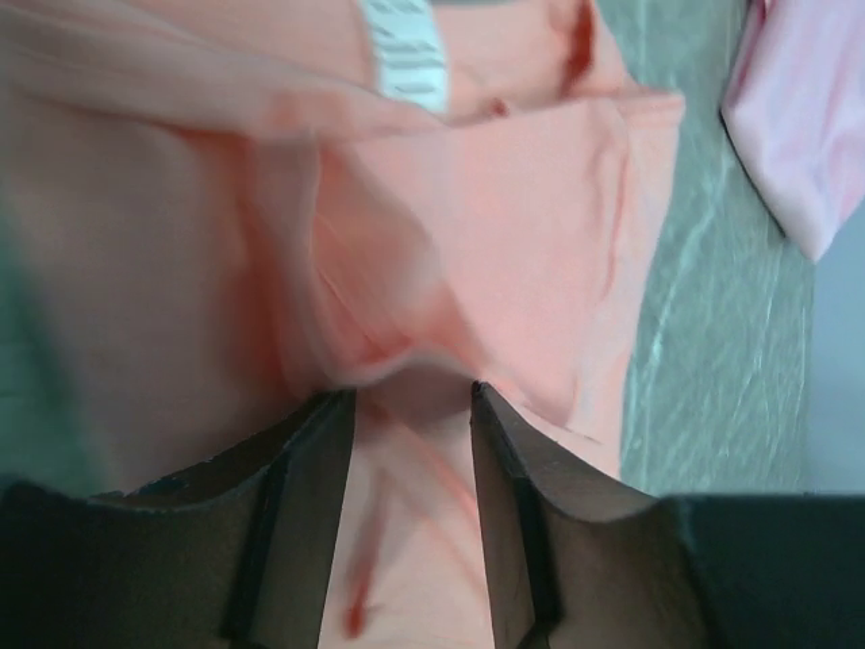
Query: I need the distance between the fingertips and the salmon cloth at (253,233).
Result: 5.9 cm
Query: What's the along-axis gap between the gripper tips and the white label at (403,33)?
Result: 7.7 cm
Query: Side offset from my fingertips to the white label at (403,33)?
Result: 0.3 cm to the left
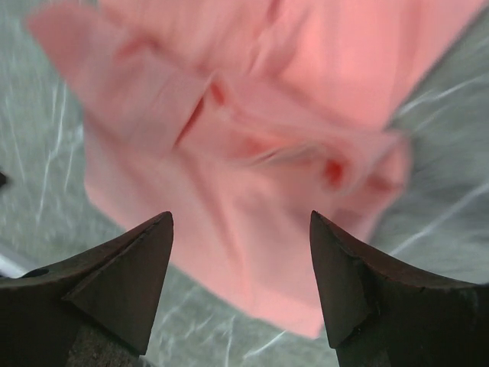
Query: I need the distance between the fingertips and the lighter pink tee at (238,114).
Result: 5.8 cm
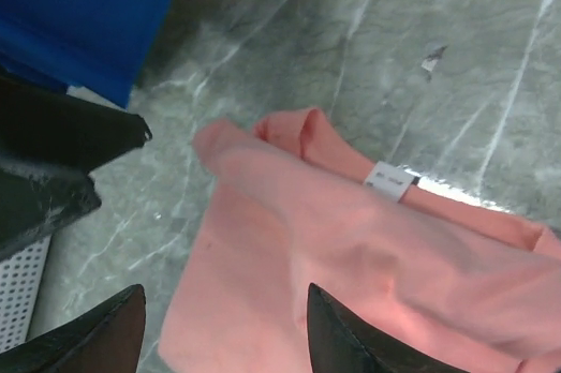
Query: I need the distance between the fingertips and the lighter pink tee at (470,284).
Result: 11.9 cm
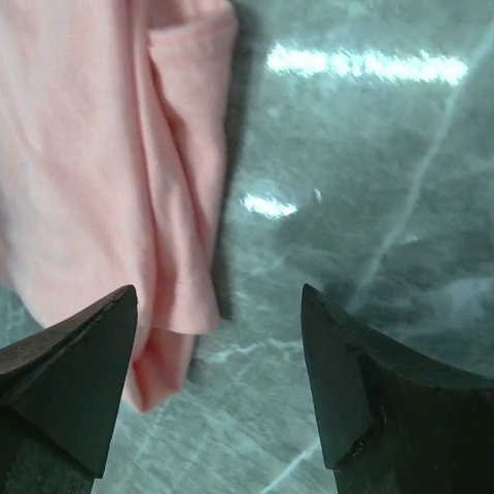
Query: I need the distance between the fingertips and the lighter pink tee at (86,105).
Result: 9.2 cm
